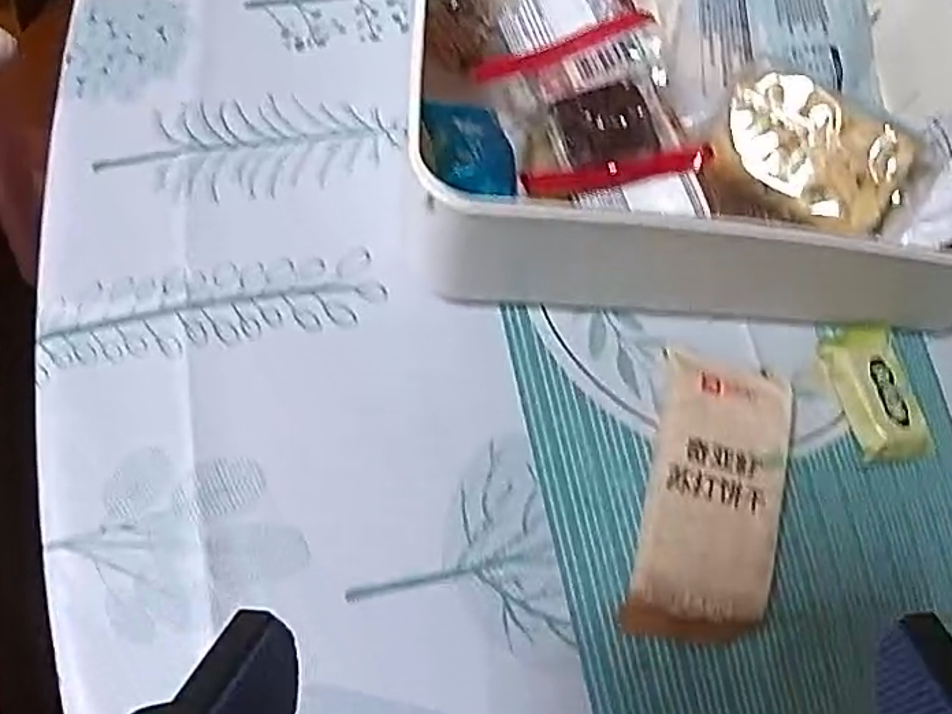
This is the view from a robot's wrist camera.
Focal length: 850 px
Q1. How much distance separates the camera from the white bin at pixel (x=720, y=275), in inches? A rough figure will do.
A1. 14 inches or so.

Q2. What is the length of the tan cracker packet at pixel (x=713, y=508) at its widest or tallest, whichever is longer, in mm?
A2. I make the tan cracker packet at pixel (x=713, y=508) about 118 millimeters.

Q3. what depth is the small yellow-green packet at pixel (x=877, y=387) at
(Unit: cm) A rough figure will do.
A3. Around 38 centimeters.

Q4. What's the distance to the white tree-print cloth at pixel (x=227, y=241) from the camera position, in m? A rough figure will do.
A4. That's 0.34 meters.

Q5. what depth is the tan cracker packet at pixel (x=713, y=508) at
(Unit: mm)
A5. Somewhere near 339 millimeters.

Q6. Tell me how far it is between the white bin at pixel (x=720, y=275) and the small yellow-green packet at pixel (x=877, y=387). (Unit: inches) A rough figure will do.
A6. Roughly 4 inches.

